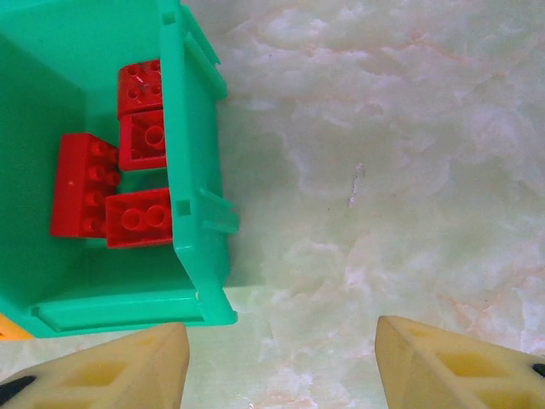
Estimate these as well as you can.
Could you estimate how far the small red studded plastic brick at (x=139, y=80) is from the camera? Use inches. Approximately 8.5 inches
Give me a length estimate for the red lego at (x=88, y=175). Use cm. Approximately 6.3 centimetres
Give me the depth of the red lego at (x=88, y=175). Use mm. Approximately 202 millimetres
